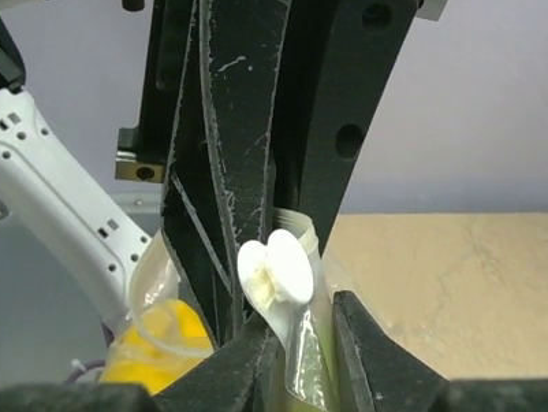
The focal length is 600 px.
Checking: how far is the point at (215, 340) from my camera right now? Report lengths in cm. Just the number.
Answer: 17.3
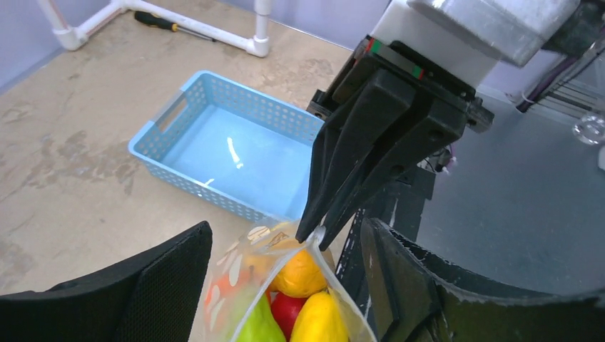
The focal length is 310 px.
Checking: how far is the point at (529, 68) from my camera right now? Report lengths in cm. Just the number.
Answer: 71.2
